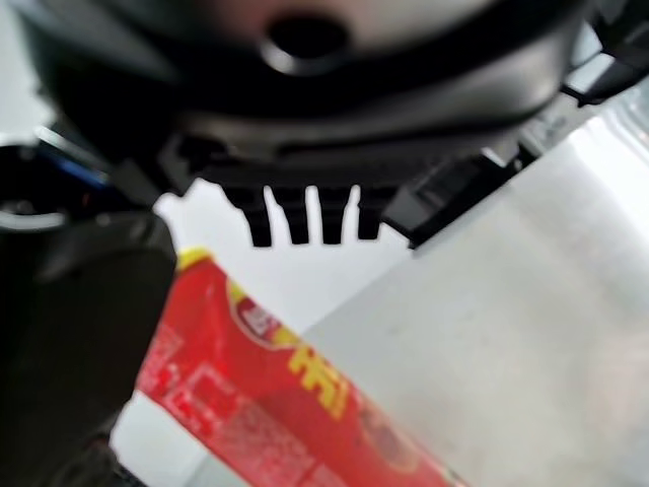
the spot at x=50, y=36 distance from viewpoint ... 41 millimetres.
depth reading for the spot at x=606, y=329 ... 188 millimetres.
the spot at x=284, y=470 z-depth ... 98 millimetres.
the spot at x=480, y=468 depth ... 193 millimetres.
nearer the camera, the spot at x=486, y=325 or the spot at x=352, y=153 ... The spot at x=352, y=153.
the spot at x=11, y=368 observed depth ... 43 millimetres.
